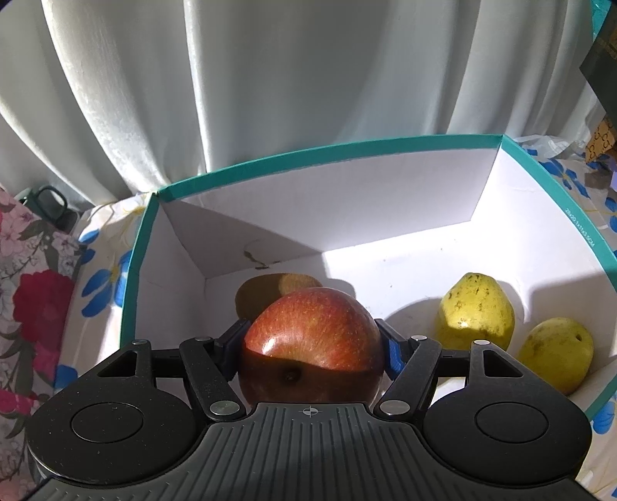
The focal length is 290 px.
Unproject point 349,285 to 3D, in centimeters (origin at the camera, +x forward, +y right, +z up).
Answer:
(24.0, 3.4, -2.6)

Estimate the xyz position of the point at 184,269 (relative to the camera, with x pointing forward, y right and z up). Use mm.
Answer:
(210, -96, -12)

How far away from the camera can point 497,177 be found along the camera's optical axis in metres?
0.215

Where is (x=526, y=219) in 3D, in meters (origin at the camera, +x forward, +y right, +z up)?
(0.193, 0.185, 0.030)

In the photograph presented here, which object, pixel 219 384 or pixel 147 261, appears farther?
pixel 147 261

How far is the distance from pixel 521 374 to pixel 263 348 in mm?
90

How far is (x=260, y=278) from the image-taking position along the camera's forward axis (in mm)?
211

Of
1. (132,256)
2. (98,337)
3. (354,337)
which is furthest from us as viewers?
(98,337)

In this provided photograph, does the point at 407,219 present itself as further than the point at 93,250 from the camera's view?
No

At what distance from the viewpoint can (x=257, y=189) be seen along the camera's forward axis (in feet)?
0.635

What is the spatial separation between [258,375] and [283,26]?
29.6 cm

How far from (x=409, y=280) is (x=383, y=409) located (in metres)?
0.190

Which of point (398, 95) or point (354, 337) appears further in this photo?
point (398, 95)

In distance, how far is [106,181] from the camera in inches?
12.97

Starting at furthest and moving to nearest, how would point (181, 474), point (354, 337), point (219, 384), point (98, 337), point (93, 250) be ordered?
1. point (93, 250)
2. point (98, 337)
3. point (354, 337)
4. point (219, 384)
5. point (181, 474)

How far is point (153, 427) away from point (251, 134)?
1.054ft

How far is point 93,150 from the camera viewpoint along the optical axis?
0.287 metres

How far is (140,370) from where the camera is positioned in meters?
0.070

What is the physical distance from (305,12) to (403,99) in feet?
0.572

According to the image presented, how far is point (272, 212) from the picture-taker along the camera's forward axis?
0.214m

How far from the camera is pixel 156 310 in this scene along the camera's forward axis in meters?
0.149

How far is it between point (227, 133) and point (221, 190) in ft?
0.497

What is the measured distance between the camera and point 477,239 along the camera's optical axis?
258 mm
